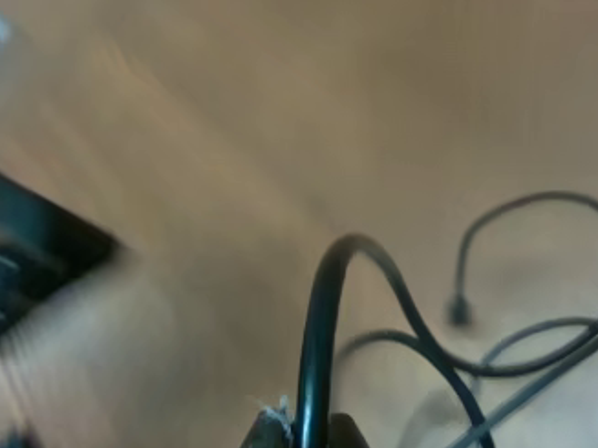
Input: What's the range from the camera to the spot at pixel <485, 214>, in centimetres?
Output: 51.1 centimetres
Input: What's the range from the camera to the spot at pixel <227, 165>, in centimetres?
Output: 66.4 centimetres
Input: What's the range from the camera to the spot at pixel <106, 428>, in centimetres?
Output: 59.7 centimetres
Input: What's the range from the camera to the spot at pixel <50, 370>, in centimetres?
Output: 66.0 centimetres
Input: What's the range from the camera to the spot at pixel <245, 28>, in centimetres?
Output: 73.9 centimetres
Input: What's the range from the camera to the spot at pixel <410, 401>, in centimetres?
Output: 47.9 centimetres
